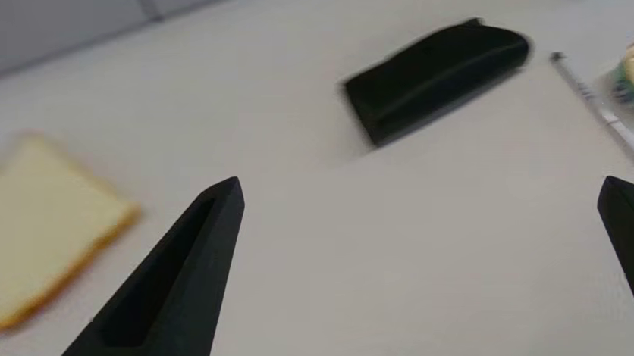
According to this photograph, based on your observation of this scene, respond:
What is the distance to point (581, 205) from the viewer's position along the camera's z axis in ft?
1.356

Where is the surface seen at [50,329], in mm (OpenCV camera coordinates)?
(-197, 114, 390)

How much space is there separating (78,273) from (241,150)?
160mm

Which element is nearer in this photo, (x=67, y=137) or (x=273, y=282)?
(x=273, y=282)

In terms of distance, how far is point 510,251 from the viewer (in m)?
0.399

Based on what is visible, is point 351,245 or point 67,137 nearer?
point 351,245

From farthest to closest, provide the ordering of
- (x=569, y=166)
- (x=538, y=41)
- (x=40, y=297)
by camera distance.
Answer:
(x=538, y=41)
(x=569, y=166)
(x=40, y=297)

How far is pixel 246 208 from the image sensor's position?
42.4cm

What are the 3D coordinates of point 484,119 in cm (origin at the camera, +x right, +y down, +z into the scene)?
(16.0, -5.6, 45.3)

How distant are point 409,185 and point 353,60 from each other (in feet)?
0.462

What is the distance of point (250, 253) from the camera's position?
0.408 meters

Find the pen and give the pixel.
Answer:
(600, 109)

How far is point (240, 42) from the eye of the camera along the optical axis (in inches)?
19.48

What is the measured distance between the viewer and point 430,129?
450 millimetres

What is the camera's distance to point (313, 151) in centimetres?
44.4

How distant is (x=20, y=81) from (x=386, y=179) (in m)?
0.336

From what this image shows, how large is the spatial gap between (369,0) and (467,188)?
0.737ft

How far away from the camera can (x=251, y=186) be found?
17.04 inches
